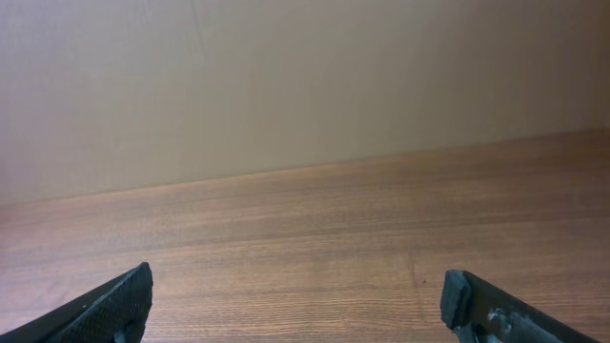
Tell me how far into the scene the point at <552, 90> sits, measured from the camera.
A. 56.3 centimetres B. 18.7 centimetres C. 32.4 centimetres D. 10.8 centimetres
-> A. 56.3 centimetres
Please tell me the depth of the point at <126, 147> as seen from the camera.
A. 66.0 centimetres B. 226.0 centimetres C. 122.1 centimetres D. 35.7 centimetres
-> A. 66.0 centimetres
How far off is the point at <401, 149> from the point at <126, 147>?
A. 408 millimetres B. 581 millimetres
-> B. 581 millimetres
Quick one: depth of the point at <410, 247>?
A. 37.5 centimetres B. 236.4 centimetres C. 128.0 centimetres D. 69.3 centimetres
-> A. 37.5 centimetres
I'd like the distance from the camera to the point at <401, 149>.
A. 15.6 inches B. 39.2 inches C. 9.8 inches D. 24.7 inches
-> D. 24.7 inches
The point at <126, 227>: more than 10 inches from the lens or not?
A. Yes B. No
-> A. Yes
